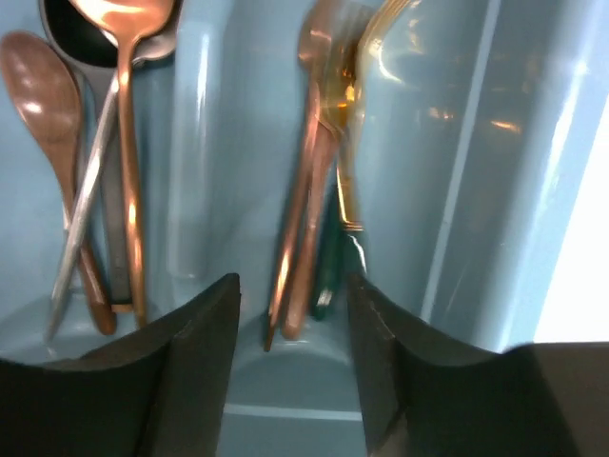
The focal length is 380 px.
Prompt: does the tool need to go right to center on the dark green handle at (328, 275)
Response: yes

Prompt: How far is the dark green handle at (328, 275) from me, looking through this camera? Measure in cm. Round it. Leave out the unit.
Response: 21

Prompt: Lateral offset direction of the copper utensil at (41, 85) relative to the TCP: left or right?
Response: left

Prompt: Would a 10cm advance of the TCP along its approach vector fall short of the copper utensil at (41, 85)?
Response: no

